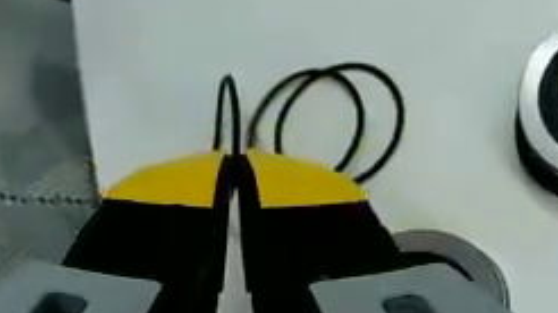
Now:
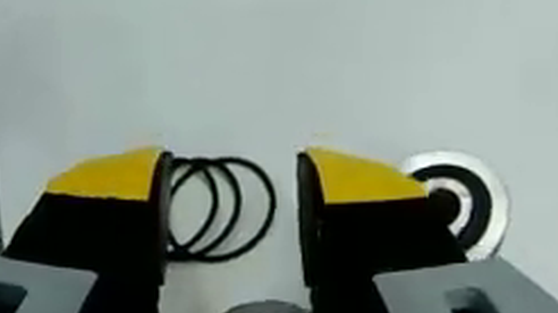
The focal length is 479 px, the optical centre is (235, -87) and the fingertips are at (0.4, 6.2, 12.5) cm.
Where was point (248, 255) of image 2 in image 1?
[381, 173]
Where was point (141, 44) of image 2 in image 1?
out of view
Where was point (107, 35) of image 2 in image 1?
out of view
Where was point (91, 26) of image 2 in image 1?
out of view
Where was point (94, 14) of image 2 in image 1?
out of view
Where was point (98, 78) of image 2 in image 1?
[192, 11]
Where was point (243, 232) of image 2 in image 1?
[373, 146]
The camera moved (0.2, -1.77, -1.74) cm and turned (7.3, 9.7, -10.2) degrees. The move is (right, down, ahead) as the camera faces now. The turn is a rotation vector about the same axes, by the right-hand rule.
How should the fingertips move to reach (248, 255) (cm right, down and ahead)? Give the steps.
Same point in image 1: (381, 173)
Lens distortion: too large to triangulate
Depth by eye ≈ 13.1 cm
Right of the camera ≈ 0.4 cm
Down from the camera ≈ 11.5 cm
From the fingertips = (right, down, depth) − fingertips = (0.4, 11.5, 13.1) − (0.4, 6.2, 12.5) = (0.0, 5.3, 0.6) cm
Would the fingertips close on that exact spot? no
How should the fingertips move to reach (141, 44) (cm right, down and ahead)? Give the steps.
Same point in image 1: out of view, so can't triangulate
Depth by eye ≈ 24.4 cm
Right of the camera ≈ -5.0 cm
Down from the camera ≈ 6.9 cm
From the fingertips = (right, down, depth) − fingertips = (-5.0, 6.9, 24.4) − (0.4, 6.2, 12.5) = (-5.4, 0.7, 11.9) cm
Would the fingertips close on that exact spot? no
